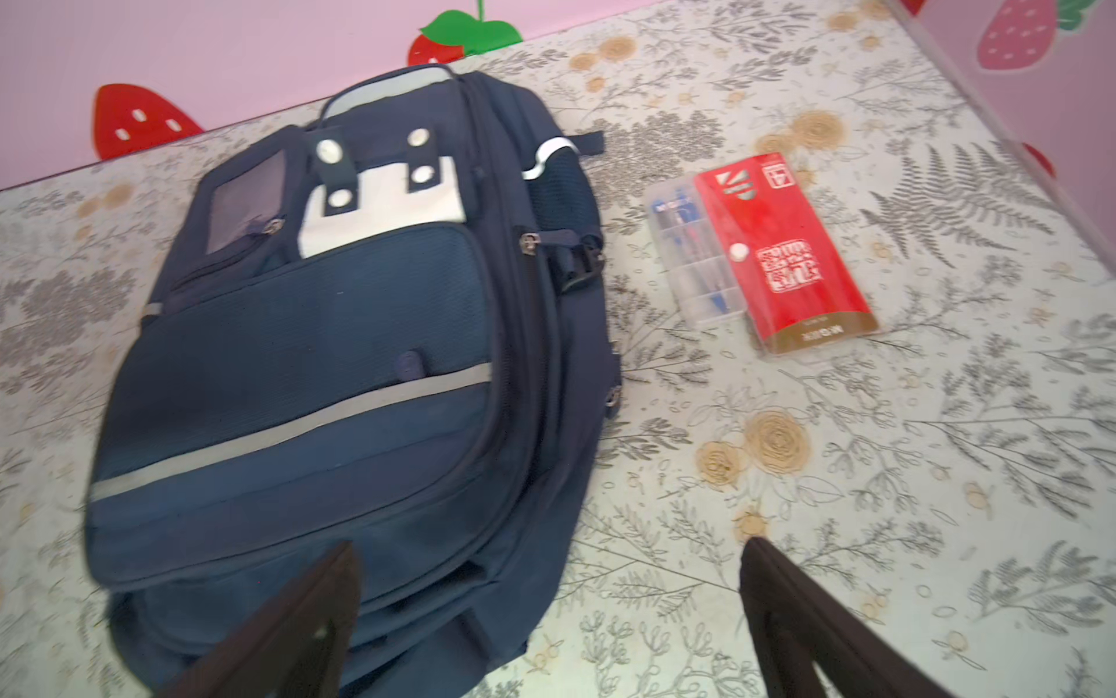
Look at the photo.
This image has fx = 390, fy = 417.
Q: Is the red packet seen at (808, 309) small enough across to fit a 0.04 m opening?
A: No.
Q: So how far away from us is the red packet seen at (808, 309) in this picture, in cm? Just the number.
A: 28.0
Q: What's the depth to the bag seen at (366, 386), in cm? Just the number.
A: 20.8
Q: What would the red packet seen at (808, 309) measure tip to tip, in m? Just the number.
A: 0.161
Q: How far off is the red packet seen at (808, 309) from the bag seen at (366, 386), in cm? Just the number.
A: 29.5
